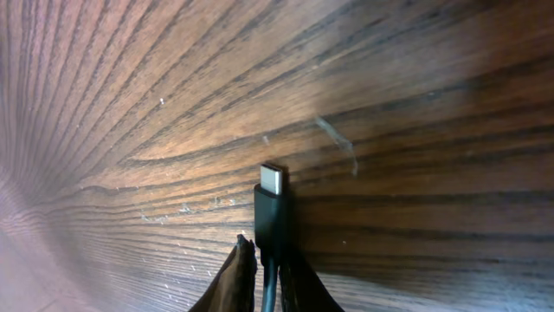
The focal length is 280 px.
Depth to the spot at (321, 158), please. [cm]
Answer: Its depth is about 7.3 cm.
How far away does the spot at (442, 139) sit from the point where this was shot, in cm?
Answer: 5.6 cm or so.
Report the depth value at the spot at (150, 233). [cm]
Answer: Roughly 15.9 cm.
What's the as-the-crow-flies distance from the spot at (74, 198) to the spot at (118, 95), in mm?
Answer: Roughly 143 mm in a straight line.
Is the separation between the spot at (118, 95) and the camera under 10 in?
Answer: yes
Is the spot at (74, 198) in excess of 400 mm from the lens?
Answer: no
